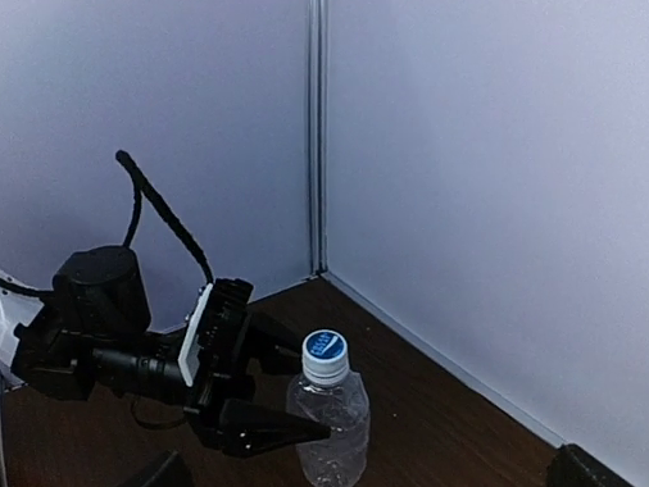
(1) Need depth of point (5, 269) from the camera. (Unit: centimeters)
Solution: 59.8
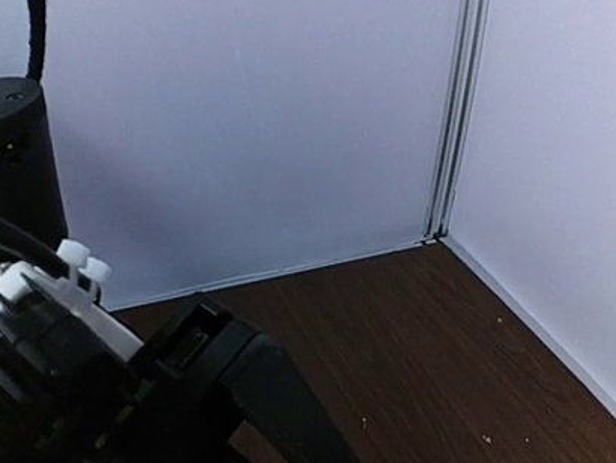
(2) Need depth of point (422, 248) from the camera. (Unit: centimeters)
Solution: 81.9
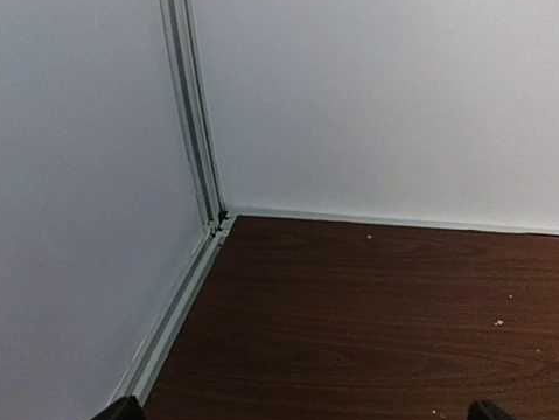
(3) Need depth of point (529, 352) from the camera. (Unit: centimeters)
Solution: 33.8
